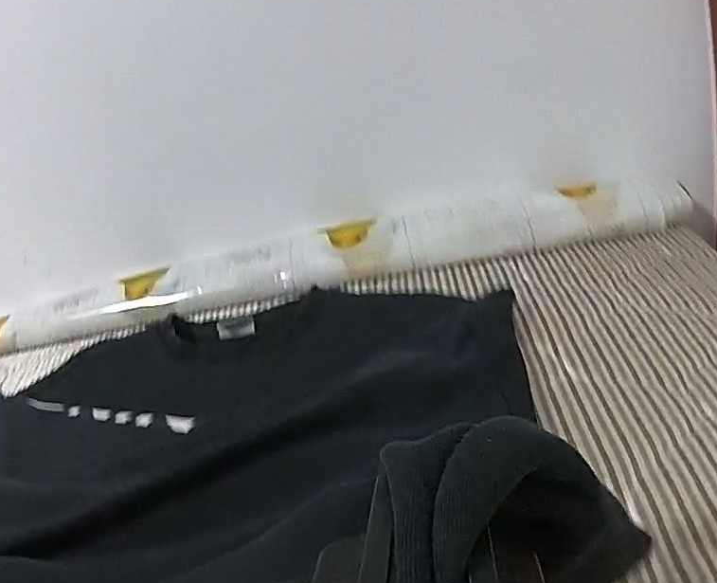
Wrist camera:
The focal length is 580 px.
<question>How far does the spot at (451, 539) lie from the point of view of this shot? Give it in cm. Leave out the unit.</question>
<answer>9.4</answer>
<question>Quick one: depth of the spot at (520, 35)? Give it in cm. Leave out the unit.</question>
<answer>57.9</answer>
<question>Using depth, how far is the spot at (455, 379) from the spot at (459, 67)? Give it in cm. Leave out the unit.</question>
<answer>36.6</answer>
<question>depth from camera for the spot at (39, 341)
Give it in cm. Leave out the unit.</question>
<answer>65.8</answer>
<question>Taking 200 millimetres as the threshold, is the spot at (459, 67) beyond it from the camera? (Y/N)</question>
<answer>Y</answer>
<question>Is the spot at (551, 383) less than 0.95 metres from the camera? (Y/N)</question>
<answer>Y</answer>
